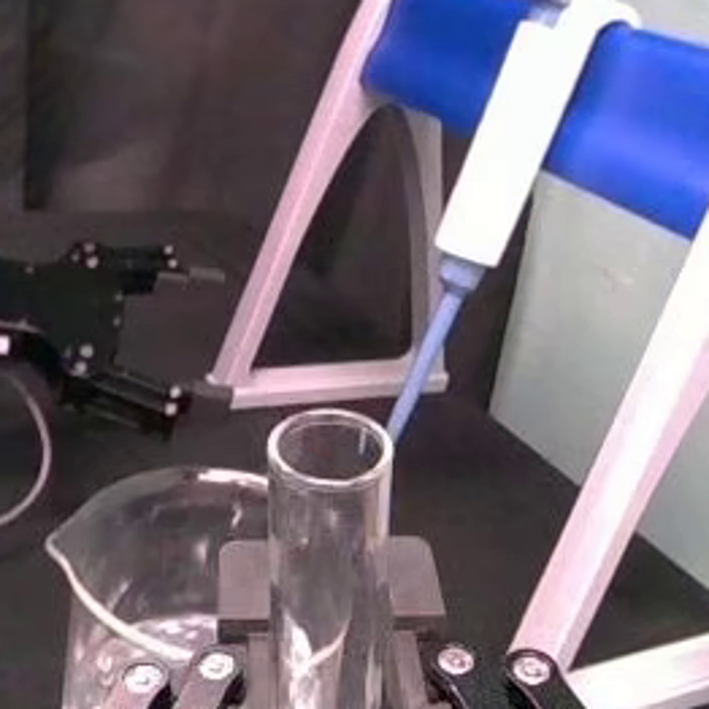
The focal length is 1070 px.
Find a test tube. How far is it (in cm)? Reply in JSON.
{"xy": [328, 453], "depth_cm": 14.2}
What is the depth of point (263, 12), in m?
0.946
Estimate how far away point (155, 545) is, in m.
0.351
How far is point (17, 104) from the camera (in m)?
0.884
